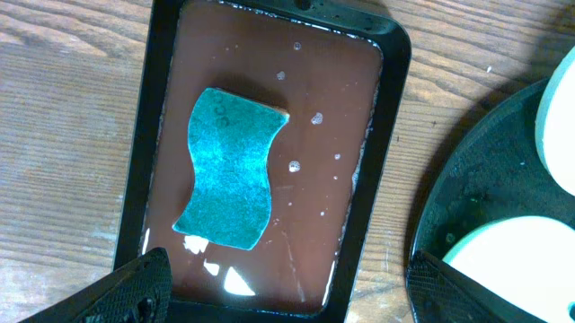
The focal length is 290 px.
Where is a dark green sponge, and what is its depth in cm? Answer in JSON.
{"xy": [234, 126], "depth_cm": 21.6}
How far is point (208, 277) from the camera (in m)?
0.259
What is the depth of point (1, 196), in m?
0.235
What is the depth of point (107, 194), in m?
0.244
